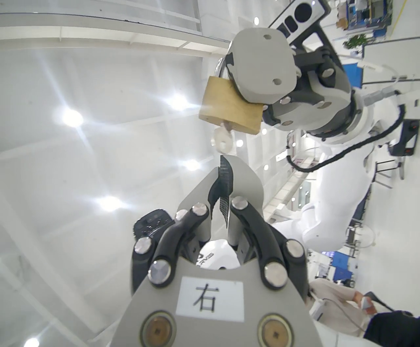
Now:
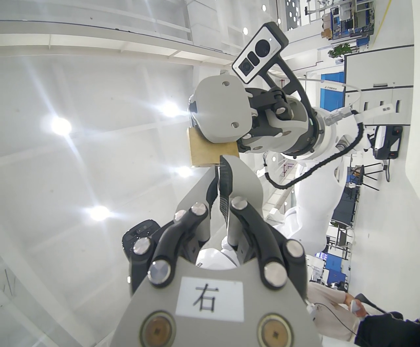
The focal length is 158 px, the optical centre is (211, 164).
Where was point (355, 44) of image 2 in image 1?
[371, 35]
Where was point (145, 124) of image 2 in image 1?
[154, 117]
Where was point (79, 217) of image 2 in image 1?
[91, 207]
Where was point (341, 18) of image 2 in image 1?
[357, 8]
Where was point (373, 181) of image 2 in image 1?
[386, 179]
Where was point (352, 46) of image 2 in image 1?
[368, 37]
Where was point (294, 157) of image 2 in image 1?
[323, 139]
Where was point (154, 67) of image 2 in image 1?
[163, 59]
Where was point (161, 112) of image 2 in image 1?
[170, 104]
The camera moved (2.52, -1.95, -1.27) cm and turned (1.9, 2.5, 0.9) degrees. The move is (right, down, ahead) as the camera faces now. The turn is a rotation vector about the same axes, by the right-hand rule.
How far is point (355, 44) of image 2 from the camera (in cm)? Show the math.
Same point in image 1: (371, 35)
Lens distortion: too large to triangulate
Depth by eye: about 384.8 cm
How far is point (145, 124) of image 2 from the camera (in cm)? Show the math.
Same point in image 1: (154, 117)
Lens distortion: small
Without the rotation = (154, 117) rotated by (-1.9, -2.5, -0.9) degrees = (146, 123)
Disparity in x = 146 - 145 = 1 px, too small to triangulate
Depth by eye: about 283.9 cm
